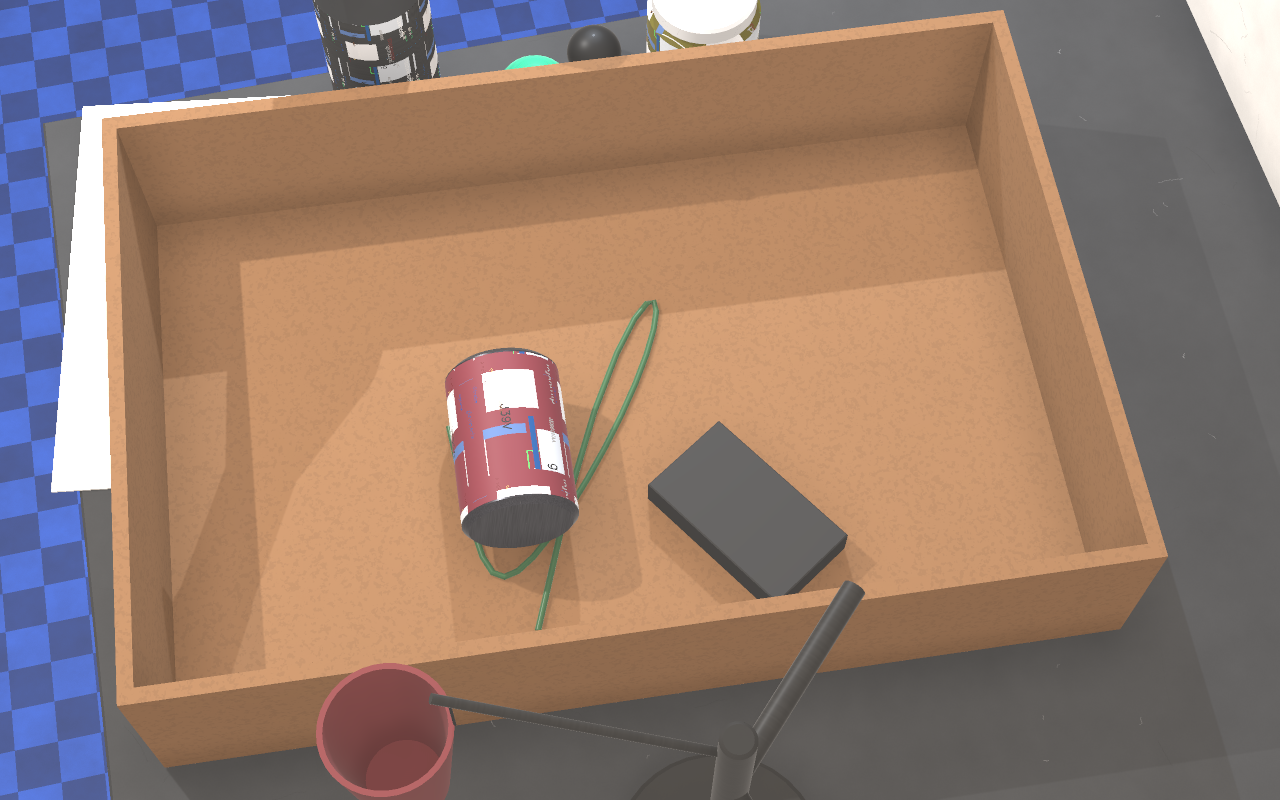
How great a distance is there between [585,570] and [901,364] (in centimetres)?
25.9

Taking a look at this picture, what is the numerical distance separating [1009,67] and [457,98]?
0.36m

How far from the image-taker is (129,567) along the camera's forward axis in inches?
42.49

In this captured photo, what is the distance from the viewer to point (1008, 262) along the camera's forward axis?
1.30 metres

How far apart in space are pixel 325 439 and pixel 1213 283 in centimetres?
61.9

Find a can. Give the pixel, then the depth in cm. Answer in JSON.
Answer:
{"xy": [510, 448], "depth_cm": 116.1}

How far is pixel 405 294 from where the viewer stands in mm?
1298

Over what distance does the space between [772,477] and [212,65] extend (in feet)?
4.84

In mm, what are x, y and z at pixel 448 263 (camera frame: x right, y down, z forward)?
(-133, -95, 1309)

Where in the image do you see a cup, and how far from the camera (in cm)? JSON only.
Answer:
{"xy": [387, 735], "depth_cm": 98.1}

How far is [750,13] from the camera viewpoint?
1297mm

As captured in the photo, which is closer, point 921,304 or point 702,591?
point 702,591

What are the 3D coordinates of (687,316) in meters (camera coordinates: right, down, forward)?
(0.033, -0.057, 1.291)

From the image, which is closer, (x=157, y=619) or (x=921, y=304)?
(x=157, y=619)

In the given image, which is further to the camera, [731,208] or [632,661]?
[731,208]

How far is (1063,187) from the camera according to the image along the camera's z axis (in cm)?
134.5

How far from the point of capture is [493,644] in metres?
1.06

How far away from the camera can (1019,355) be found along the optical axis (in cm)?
127.8

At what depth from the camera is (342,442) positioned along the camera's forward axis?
1246 mm
